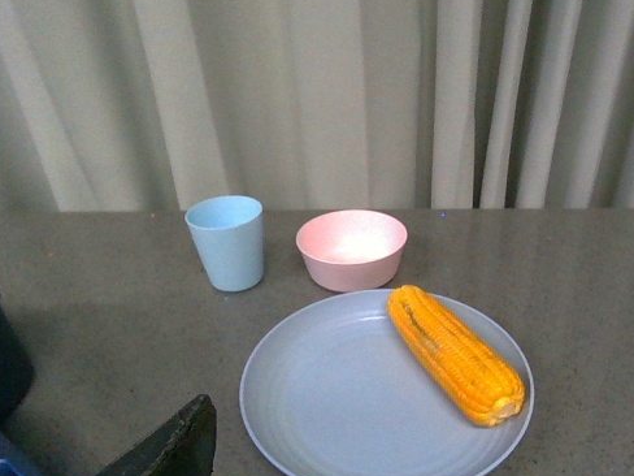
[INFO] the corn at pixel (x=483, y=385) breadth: 1.9 inches
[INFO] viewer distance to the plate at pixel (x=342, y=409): 16.0 inches
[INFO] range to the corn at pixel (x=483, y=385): 14.6 inches
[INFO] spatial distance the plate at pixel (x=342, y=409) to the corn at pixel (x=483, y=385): 4.4 inches
